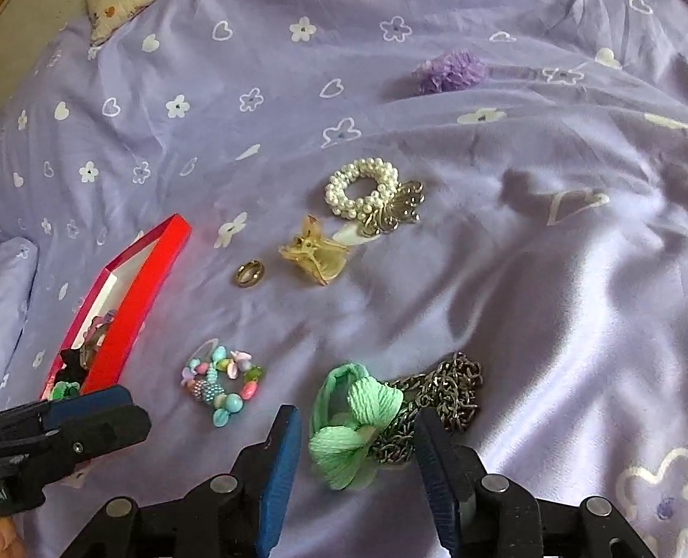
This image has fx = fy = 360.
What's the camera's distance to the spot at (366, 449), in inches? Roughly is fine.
5 inches
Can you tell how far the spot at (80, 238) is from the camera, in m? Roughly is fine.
0.61 meters
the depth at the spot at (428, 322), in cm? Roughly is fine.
16 centimeters
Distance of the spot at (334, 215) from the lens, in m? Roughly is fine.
0.26 meters
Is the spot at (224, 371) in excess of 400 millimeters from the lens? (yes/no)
no
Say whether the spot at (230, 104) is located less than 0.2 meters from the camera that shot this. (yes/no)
no
